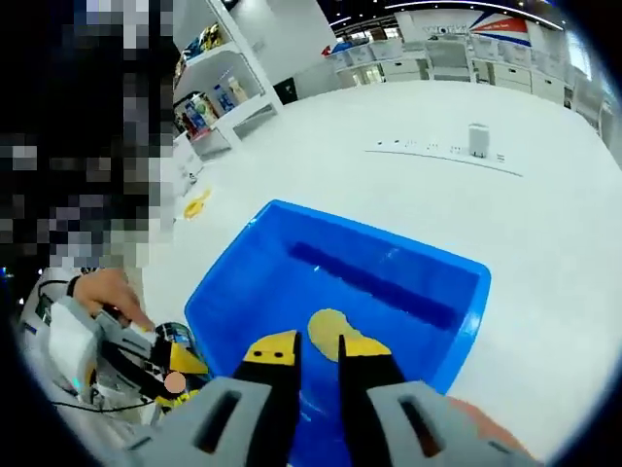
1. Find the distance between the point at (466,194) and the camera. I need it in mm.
Around 216 mm.
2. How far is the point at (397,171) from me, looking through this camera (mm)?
The camera is 294 mm from the point at (397,171).
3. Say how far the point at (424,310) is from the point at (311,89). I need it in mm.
The distance is about 2553 mm.
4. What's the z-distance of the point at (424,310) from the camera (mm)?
Looks like 158 mm.
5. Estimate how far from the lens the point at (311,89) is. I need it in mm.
1986 mm.
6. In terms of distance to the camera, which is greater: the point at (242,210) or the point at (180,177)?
Looks like the point at (180,177).
